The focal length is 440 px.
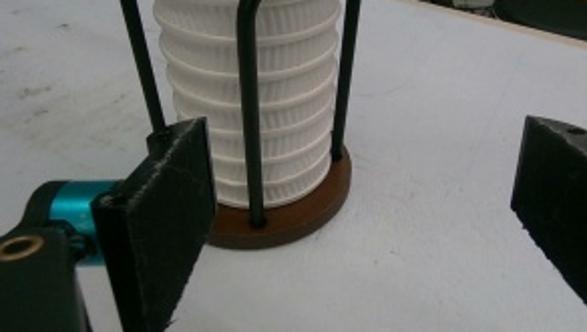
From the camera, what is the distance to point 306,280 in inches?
7.72

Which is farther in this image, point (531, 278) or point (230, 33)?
point (531, 278)

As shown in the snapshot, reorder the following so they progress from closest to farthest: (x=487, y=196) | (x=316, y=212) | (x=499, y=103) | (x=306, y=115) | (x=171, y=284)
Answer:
(x=171, y=284), (x=306, y=115), (x=316, y=212), (x=487, y=196), (x=499, y=103)

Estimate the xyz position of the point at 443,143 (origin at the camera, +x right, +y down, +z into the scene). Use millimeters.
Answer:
(96, -14, 273)

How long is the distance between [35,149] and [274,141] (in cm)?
16.4

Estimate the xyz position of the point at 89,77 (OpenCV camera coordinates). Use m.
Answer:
(-0.150, -0.065, 0.335)

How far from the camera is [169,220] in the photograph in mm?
86

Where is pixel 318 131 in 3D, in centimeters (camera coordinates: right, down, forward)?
(1.2, -1.6, 20.4)

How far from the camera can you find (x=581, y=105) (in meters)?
0.31

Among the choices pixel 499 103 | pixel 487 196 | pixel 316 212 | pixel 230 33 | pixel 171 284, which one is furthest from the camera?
pixel 499 103

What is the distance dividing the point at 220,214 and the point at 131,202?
0.14m

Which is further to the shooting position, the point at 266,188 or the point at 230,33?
the point at 266,188

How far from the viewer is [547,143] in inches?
3.61

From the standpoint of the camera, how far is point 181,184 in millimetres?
92

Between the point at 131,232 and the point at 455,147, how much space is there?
0.24 meters

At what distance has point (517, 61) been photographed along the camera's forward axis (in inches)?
14.36

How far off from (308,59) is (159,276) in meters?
0.12

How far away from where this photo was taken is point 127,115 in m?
0.30

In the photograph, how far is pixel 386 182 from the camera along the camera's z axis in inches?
9.66

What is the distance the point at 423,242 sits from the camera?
21.2cm

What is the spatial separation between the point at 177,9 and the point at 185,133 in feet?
0.27

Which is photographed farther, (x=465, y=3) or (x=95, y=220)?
(x=465, y=3)

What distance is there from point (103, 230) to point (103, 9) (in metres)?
0.43
